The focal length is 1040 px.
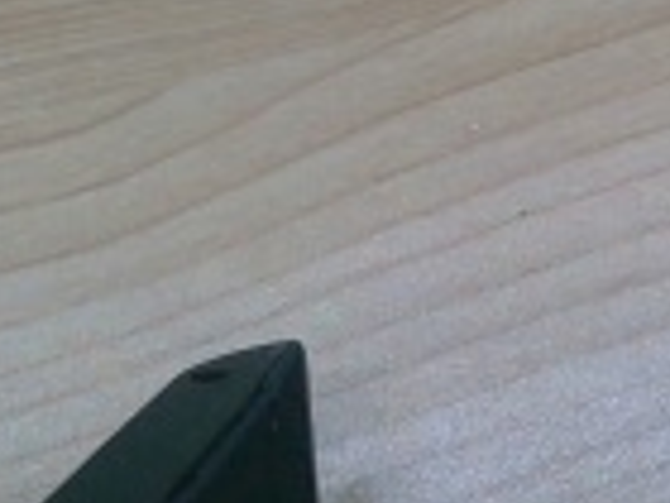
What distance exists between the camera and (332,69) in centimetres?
14.6

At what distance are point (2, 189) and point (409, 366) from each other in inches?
2.30

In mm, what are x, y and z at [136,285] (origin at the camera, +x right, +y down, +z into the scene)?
(-23, 4, 133)

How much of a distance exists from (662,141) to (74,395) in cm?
7.7

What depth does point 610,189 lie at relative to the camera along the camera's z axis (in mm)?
128

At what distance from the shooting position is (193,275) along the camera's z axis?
13.2 cm

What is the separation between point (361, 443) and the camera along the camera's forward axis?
116 mm

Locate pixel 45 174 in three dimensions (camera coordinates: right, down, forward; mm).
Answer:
(-35, -9, 145)

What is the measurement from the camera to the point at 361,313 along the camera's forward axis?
0.125 metres

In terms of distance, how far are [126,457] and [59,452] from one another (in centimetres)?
5.0

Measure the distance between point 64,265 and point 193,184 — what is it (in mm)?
18

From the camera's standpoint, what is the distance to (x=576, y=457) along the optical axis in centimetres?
11.0

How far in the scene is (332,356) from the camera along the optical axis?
0.402 ft

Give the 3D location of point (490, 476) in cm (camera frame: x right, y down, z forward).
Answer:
(1.7, 2.4, 11.1)

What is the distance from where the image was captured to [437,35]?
147mm

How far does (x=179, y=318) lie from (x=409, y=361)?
0.028 m

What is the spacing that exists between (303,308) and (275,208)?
0.015m

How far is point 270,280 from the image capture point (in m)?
0.130
